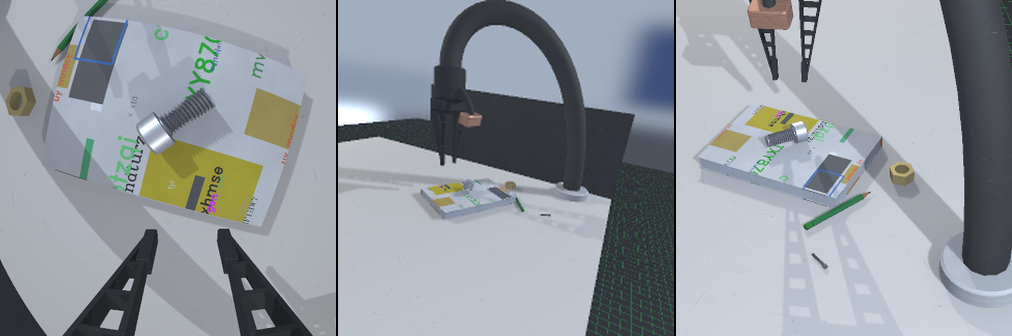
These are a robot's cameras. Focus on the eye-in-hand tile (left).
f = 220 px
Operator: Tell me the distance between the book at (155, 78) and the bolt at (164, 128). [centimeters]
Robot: Somewhere around 4.2 centimeters.
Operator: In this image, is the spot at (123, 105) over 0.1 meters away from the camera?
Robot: yep
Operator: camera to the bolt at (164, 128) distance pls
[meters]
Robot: 0.135 meters from the camera.
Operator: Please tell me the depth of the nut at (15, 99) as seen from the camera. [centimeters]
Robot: Maybe 16.9 centimeters.
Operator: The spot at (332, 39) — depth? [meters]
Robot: Around 0.143 meters.
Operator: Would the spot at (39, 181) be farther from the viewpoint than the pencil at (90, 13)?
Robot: yep
